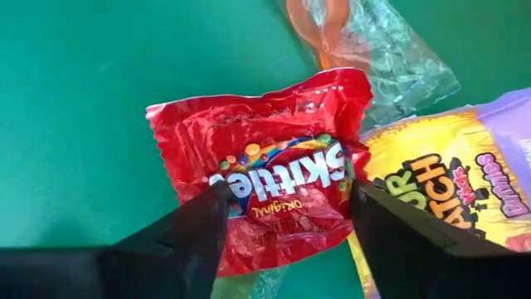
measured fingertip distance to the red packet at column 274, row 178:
2 cm.
